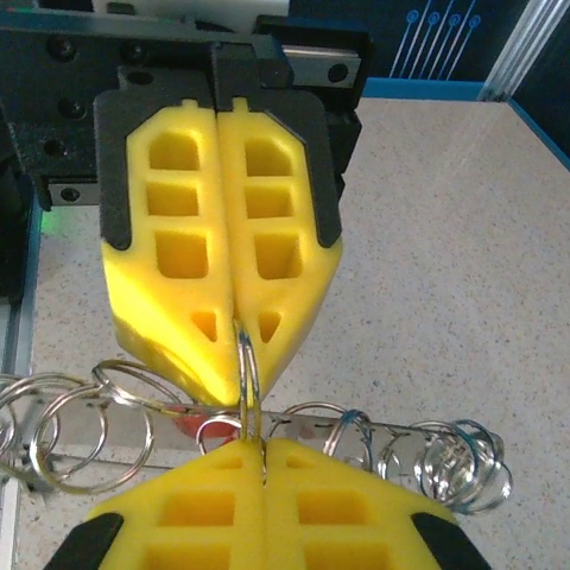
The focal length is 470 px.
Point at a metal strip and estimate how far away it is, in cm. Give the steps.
Position in the image: (530, 42)
Edges: (508, 39), (535, 56)
Apparent span = sqrt((535 - 508)^2 + (56 - 39)^2) = 32 px
True span ≈ 5.2 cm
Depth = focal length * true span / apparent span = 470 * 5.2 / 32 = 76.4 cm
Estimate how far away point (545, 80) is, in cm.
74.9
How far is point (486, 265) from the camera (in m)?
0.517
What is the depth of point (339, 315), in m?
0.442
